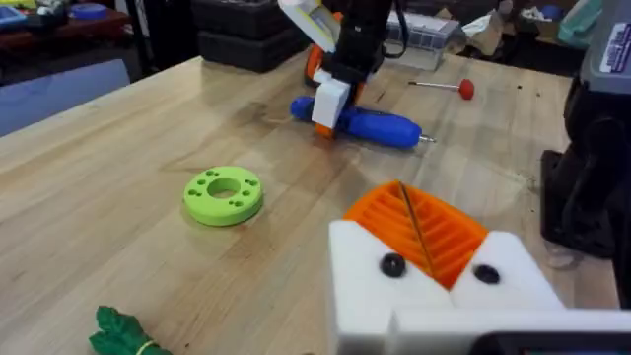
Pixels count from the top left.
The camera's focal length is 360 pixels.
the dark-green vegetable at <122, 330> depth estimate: 266 millimetres
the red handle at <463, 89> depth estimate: 687 millimetres
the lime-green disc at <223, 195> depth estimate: 427 millimetres
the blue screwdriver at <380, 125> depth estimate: 516 millimetres
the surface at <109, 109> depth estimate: 587 millimetres
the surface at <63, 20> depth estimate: 1242 millimetres
